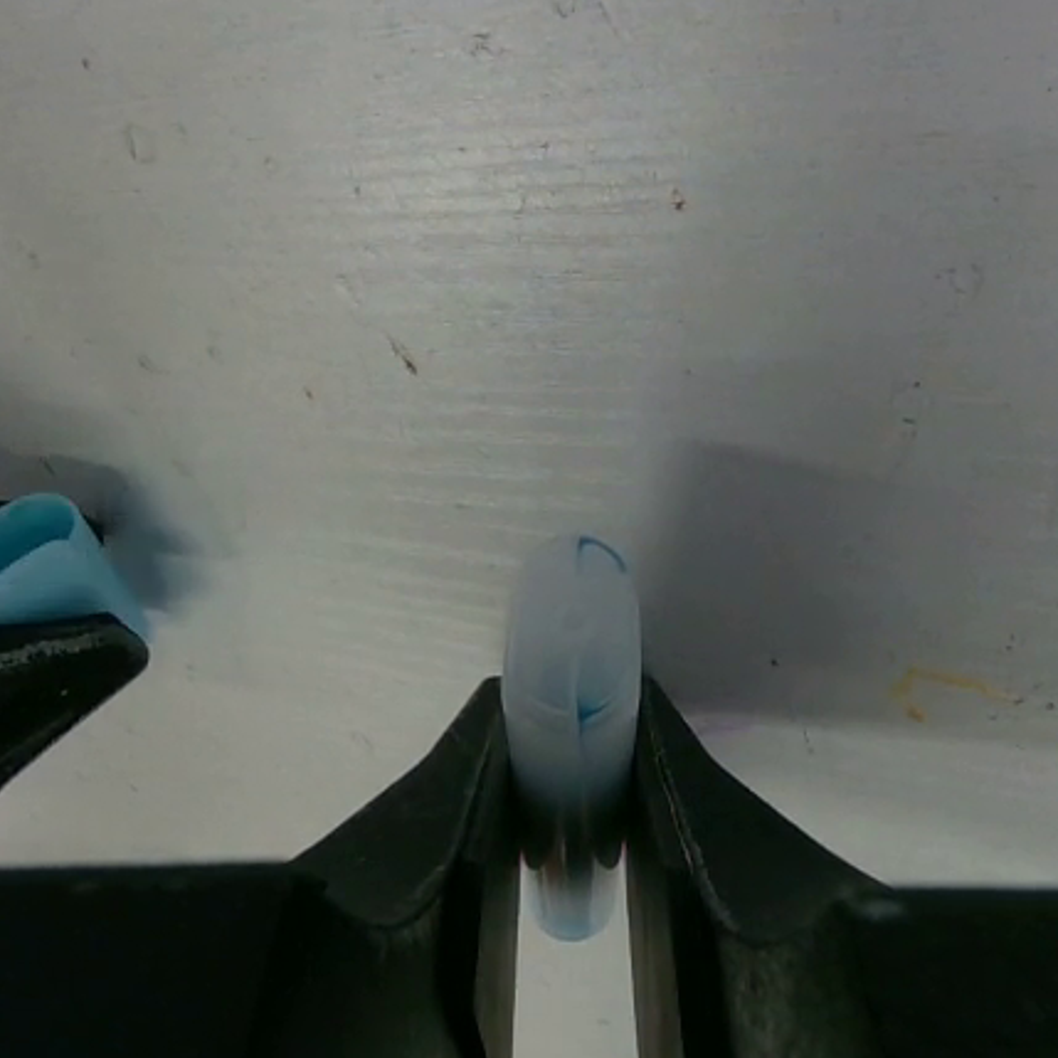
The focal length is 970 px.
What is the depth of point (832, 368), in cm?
10.5
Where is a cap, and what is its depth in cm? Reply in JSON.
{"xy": [13, 565], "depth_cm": 14.4}
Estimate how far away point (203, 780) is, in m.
0.22
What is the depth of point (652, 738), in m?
0.12
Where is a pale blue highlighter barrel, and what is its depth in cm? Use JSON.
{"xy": [573, 635], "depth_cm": 10.1}
